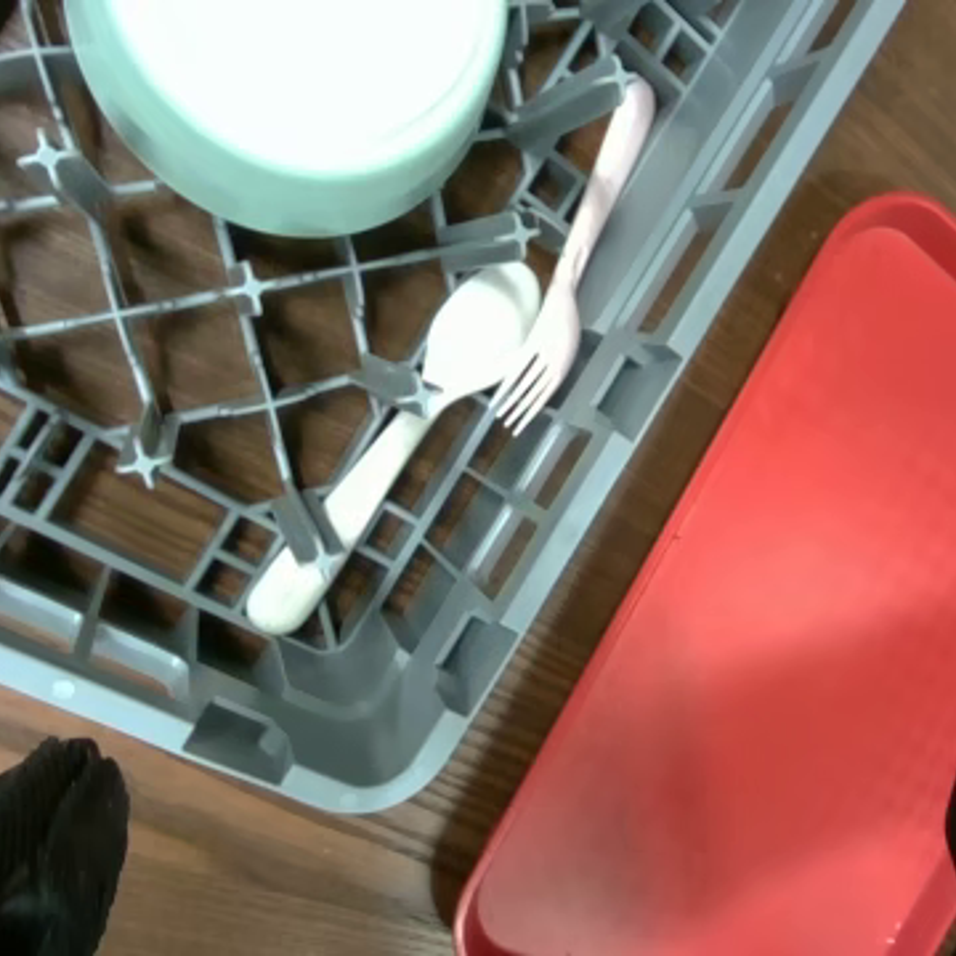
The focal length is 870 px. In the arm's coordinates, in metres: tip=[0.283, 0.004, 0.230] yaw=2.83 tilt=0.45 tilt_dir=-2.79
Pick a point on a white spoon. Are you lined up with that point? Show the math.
White spoon: pixel (479, 327)
Going straight down, the gripper lands at: (302, 456)
Offset right in the picture ≈ 0.058 m
Offset up in the picture ≈ 0.047 m
Picture right, in the arm's axes = (cos(yaw), sin(yaw)) = (cos(2.83), sin(2.83)) = (-0.952, 0.307)
Picture up, in the arm's axes = (-sin(yaw), cos(yaw)) = (-0.307, -0.952)
Move = offset right × picture right + offset up × picture up = 0.058 × (-0.952, 0.307) + 0.047 × (-0.307, -0.952) = (-0.070, -0.027) m
New position = tip + move = (0.283, 0.004) + (-0.070, -0.027) = (0.213, -0.023) m
Distance to move = √((-0.070)² + (-0.027)²) = 0.075 m
Lined up (within 0.02 m)? 0.075 ≥ 0.02, so no
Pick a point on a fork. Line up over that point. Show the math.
Fork: pixel (540, 367)
Going straight down, the gripper lands at: (302, 456)
Offset right in the picture ≈ 0.072 m
Offset up in the picture ≈ 0.035 m
Picture right, in the arm's axes = (cos(yaw), sin(yaw)) = (cos(2.83), sin(2.83)) = (-0.952, 0.307)
Picture up, in the arm's axes = (-sin(yaw), cos(yaw)) = (-0.307, -0.952)
Move = offset right × picture right + offset up × picture up = 0.072 × (-0.952, 0.307) + 0.035 × (-0.307, -0.952) = (-0.079, -0.011) m
New position = tip + move = (0.283, 0.004) + (-0.079, -0.011) = (0.204, -0.007) m
Distance to move = √((-0.079)² + (-0.011)²) = 0.080 m
Already lined up (within 0.02 m)? 0.080 ≥ 0.02, so no
